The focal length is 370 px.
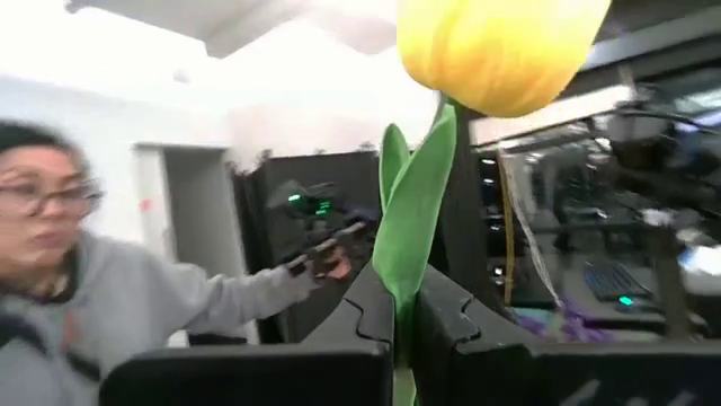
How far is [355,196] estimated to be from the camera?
2751 mm

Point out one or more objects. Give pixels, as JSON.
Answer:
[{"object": "grey sleeve", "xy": [124, 305]}]

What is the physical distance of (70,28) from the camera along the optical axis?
2717 millimetres

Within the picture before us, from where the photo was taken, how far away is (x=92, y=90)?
2.793 metres

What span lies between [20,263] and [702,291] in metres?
1.521

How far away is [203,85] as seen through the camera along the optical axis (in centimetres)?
359.6

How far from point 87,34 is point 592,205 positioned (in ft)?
14.221

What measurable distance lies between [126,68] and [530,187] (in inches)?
143.70

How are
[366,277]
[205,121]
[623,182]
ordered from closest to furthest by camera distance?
[366,277]
[623,182]
[205,121]

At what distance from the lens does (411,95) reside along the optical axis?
352.7 cm

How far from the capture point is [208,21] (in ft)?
10.825

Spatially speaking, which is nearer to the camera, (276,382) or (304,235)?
(276,382)

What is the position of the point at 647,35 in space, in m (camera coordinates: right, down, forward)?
(2.178, -1.301, 2.821)

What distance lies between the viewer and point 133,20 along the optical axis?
122.27 inches

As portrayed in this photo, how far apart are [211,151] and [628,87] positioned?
3806 mm

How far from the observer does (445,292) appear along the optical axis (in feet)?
0.253

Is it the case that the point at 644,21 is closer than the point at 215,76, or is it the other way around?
the point at 644,21

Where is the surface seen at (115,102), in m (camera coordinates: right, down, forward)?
(-2.033, -0.808, 2.913)
